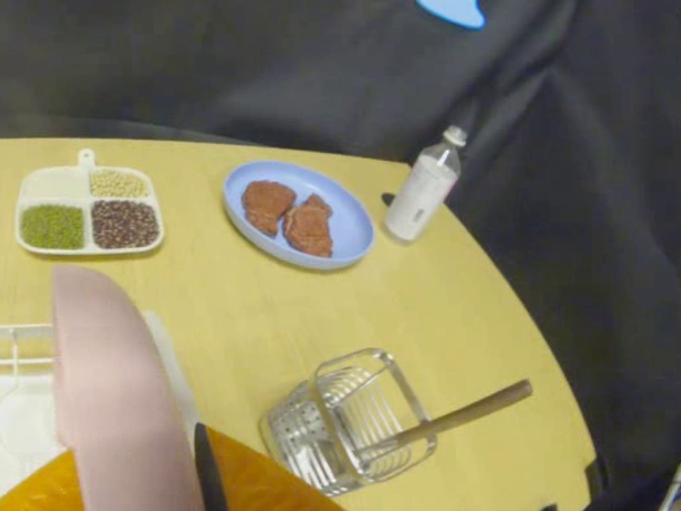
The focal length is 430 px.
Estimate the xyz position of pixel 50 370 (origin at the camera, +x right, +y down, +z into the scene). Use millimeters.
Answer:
(-209, 102, 254)

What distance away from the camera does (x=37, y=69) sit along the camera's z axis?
1.646 ft

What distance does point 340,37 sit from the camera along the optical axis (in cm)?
72.3

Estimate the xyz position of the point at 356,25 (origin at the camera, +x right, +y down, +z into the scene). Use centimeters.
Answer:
(7.8, -49.0, 71.6)

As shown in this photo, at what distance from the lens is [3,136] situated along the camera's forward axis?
0.55 m

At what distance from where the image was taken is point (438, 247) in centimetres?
70.3

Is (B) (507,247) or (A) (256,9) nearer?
(A) (256,9)

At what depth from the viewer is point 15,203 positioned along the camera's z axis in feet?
1.22

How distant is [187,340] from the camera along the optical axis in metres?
0.35

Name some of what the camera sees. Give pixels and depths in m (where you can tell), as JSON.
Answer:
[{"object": "table", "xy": [467, 332], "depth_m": 0.565}, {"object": "small bottle", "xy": [424, 188], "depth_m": 0.603}, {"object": "blue dish", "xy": [299, 214], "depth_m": 0.565}, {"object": "small wire basket", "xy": [343, 424]}, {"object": "spoon", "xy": [454, 417], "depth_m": 0.260}, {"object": "pink plate", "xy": [120, 437]}]

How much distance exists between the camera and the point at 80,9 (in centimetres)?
46.8

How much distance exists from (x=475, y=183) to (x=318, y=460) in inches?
42.62

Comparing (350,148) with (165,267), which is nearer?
(165,267)

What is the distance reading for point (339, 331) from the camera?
46.0cm

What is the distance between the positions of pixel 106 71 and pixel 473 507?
860 millimetres

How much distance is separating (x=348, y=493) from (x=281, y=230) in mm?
357

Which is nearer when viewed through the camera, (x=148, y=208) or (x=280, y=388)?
(x=280, y=388)

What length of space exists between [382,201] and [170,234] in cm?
40.7
